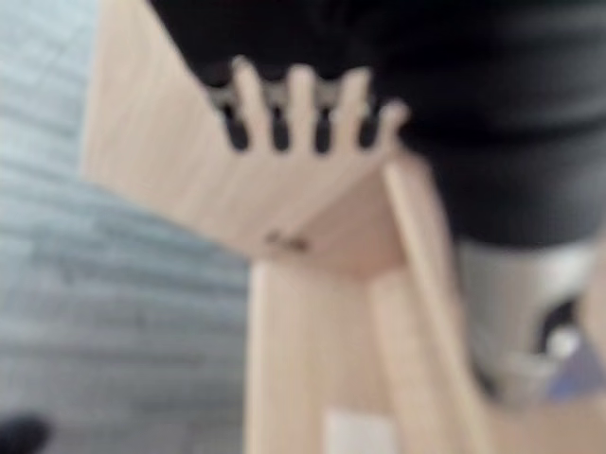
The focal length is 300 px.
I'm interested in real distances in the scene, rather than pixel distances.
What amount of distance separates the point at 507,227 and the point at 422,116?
0.032 metres

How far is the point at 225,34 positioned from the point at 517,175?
0.224ft

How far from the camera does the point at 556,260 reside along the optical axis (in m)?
0.072

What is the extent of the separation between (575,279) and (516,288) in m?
0.017

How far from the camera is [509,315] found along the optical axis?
3.45 inches

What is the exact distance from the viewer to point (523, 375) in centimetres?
10.4

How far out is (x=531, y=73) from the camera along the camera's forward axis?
0.149 feet

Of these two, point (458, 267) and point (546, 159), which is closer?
point (546, 159)

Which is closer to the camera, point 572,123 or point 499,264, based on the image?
point 572,123

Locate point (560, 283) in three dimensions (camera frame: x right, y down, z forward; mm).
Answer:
(64, 10, 76)

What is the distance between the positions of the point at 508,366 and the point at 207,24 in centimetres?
13.3

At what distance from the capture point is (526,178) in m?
0.059

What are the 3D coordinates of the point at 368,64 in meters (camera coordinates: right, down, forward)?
(0.012, -0.037, 0.061)

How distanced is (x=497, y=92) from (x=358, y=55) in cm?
2.8

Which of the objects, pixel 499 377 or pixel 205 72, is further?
pixel 499 377

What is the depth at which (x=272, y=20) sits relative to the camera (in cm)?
6.1

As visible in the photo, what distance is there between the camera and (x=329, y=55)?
0.066 metres

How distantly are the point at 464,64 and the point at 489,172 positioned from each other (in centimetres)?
2.3

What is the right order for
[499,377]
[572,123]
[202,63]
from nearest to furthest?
[572,123], [202,63], [499,377]

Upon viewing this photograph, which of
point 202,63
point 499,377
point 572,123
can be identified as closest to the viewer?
point 572,123

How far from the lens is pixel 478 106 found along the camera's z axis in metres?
0.054

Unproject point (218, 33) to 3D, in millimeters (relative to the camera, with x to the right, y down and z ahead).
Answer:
(-20, -47, 66)

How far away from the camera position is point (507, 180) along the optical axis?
0.061 meters
